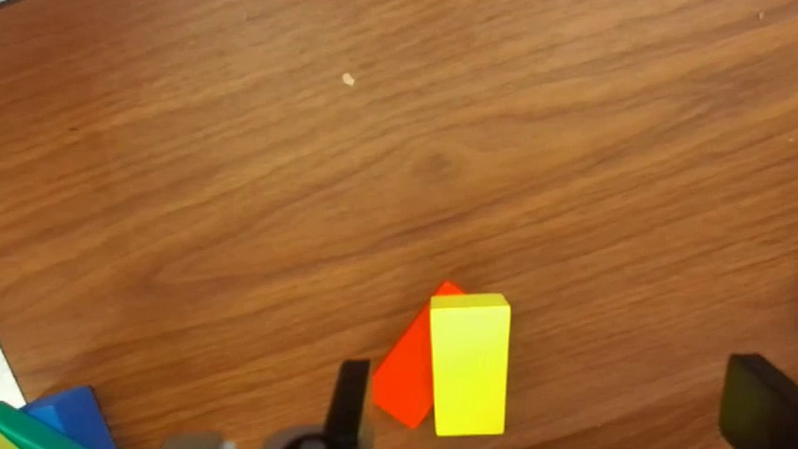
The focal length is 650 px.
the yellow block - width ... 1.1 inches
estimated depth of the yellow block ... 9.9 inches
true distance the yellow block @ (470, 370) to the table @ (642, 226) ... 4.0 inches
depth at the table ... 11.1 inches
